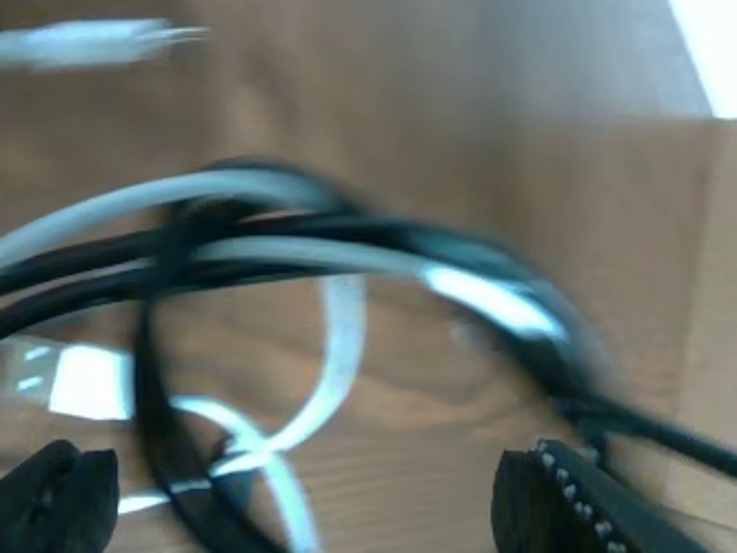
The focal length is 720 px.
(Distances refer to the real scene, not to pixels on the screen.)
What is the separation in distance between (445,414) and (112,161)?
204mm

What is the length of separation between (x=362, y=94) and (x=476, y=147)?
0.090 metres

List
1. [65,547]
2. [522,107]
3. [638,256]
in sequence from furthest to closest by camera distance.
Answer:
[638,256] → [522,107] → [65,547]

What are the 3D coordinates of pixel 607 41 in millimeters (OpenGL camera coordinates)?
(148, 147, -452)

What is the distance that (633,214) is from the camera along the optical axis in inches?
21.44

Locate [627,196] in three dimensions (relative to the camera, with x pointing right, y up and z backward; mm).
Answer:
(182, 57, -523)

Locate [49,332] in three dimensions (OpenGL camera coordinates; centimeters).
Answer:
(-7.0, -1.2, -15.4)

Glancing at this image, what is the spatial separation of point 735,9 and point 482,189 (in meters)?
0.380

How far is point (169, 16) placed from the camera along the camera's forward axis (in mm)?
168

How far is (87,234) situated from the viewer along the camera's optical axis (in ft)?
0.511

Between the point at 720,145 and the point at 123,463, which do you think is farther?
the point at 720,145

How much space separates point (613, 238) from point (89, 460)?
461 millimetres

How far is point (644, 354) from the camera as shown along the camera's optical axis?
61.8cm

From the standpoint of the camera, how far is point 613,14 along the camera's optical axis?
17.88 inches

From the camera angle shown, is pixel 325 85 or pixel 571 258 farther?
pixel 571 258

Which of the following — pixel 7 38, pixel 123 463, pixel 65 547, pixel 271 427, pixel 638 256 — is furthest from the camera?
pixel 638 256

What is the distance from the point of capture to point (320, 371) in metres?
0.241

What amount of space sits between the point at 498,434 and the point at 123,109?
27.3cm

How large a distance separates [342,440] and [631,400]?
40.7 centimetres

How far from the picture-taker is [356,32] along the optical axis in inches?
9.17

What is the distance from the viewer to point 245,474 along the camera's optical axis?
0.710 feet

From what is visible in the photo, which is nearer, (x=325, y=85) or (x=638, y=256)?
(x=325, y=85)

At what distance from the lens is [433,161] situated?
0.940ft
